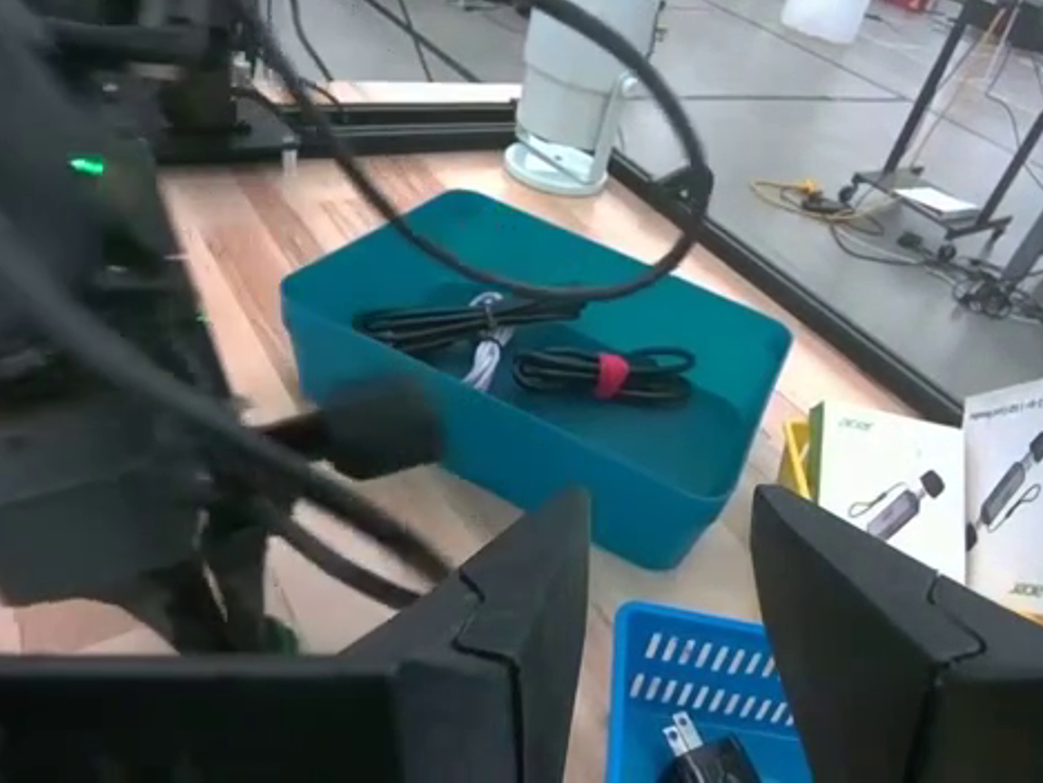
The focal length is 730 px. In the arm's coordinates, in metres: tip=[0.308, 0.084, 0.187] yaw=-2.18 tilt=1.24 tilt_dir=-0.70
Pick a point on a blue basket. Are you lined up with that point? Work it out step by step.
Blue basket: at (694, 663)
Where the gripper would land if it went straight down: below the image
Gap right in the image ≈ 0.072 m
Gap up in the image ≈ 0.079 m
Image right, in the arm's axes = (cos(yaw), sin(yaw)) = (cos(-2.18), sin(-2.18)) = (-0.572, -0.820)
Image up, in the arm's axes = (-sin(yaw), cos(yaw)) = (0.820, -0.572)
Move = gap right * image right + gap up * image up = 0.072 * (-0.572, -0.820) + 0.079 * (0.820, -0.572) = (0.024, -0.104) m
Target = tip + move = (0.308, 0.084) + (0.024, -0.104) = (0.332, -0.020) m
Length of the move = sqrt(0.024^2 + (-0.104)^2) = 0.107 m
Lined up (within 0.02 m)? 0.107 >= 0.02, so no
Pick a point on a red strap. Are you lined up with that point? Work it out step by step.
Red strap: at (613, 369)
Where the gripper would land if it went straight down: below the image
Gap right in the image ≈ 0.045 m
Gap up in the image ≈ 0.279 m
Image right, in the arm's axes = (cos(yaw), sin(yaw)) = (cos(-2.18), sin(-2.18)) = (-0.572, -0.820)
Image up, in the arm's axes = (-sin(yaw), cos(yaw)) = (0.820, -0.572)
Move = gap right * image right + gap up * image up = 0.045 * (-0.572, -0.820) + 0.279 * (0.820, -0.572) = (0.203, -0.196) m
Target = tip + move = (0.308, 0.084) + (0.203, -0.196) = (0.511, -0.112) m
Length of the move = sqrt(0.203^2 + (-0.196)^2) = 0.282 m
Lined up (within 0.02 m)? 0.282 >= 0.02, so no
